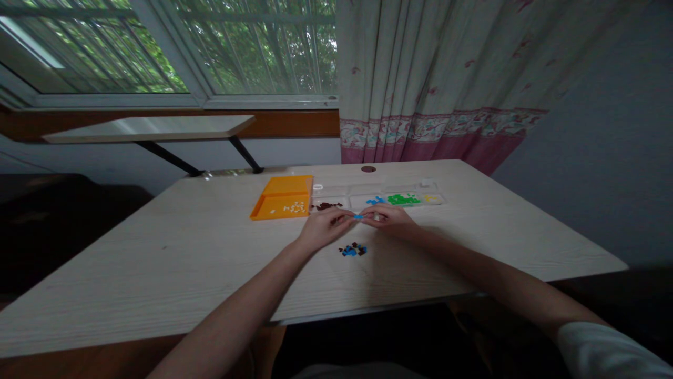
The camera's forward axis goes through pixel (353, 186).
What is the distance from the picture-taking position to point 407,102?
60.1 centimetres

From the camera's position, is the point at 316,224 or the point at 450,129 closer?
the point at 316,224

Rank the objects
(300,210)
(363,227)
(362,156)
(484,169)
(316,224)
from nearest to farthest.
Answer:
(316,224) → (363,227) → (300,210) → (362,156) → (484,169)

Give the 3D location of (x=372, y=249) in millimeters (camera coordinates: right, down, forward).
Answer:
(36, 161, 311)

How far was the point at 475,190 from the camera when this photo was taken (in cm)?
47.4

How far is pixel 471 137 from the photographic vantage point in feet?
2.700

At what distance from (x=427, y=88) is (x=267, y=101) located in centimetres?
63.9

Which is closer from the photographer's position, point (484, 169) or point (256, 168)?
point (256, 168)

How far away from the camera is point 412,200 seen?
43.2cm

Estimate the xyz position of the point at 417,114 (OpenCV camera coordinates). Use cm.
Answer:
(27.0, -40.1, 68.3)

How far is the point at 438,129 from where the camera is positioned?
715 mm

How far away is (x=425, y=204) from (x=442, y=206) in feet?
0.136

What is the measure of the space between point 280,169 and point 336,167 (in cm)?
20.4

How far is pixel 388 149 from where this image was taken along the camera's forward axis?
733 millimetres

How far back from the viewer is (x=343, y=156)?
78.8 cm

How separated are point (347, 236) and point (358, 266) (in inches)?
2.86

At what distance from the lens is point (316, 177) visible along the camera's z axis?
52.0cm

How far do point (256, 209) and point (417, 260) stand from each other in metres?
0.376

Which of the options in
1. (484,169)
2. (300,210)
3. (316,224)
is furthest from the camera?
(484,169)

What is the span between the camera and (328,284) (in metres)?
0.260

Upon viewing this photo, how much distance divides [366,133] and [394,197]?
414 mm

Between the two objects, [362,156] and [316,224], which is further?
[362,156]

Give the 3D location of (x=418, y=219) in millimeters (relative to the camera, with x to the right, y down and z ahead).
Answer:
(153, 104, 382)
